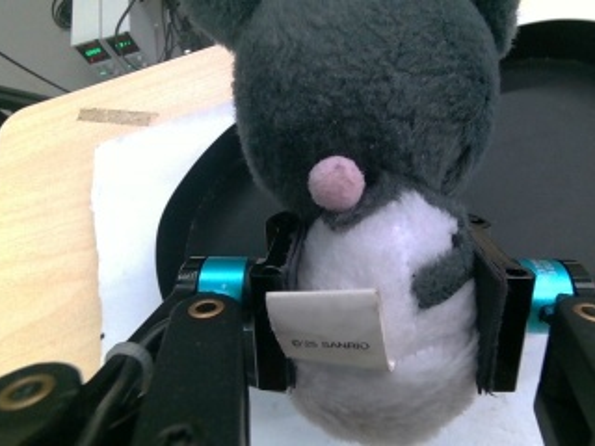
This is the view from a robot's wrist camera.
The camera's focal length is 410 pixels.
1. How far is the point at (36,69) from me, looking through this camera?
around 55.3 inches
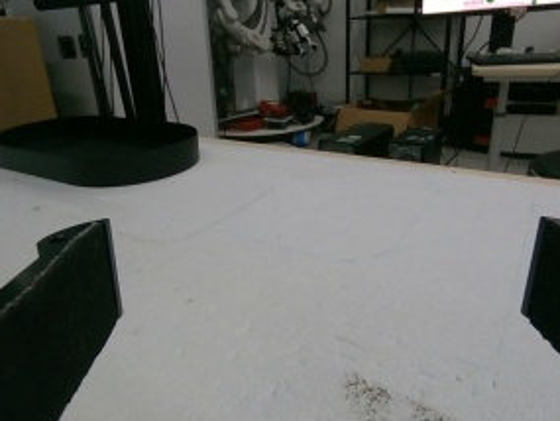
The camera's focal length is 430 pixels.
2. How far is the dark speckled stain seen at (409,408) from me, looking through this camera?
around 6.1 inches
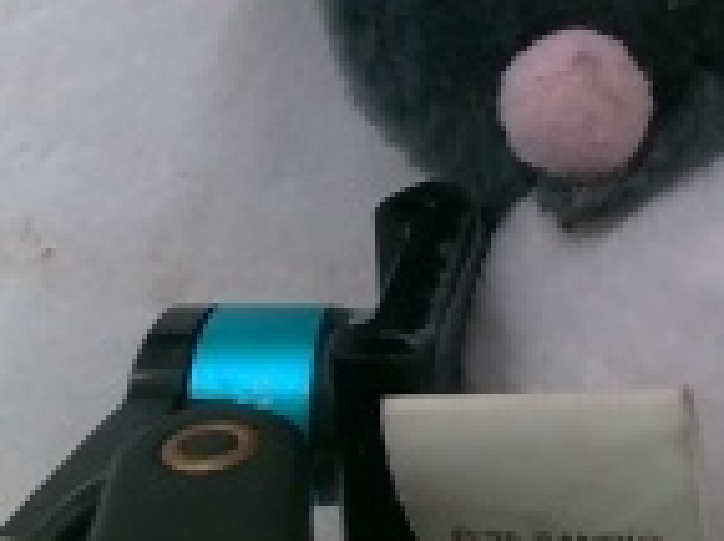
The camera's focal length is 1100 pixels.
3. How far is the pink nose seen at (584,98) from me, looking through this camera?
around 2.8 inches
